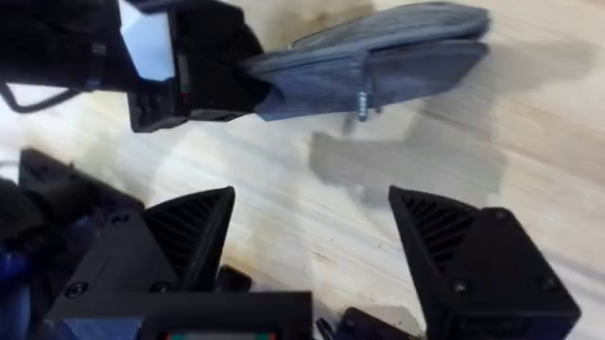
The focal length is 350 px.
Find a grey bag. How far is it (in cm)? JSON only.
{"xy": [395, 56], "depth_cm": 25.4}
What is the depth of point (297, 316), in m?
0.10
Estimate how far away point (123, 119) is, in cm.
44.0
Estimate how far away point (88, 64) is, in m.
0.20
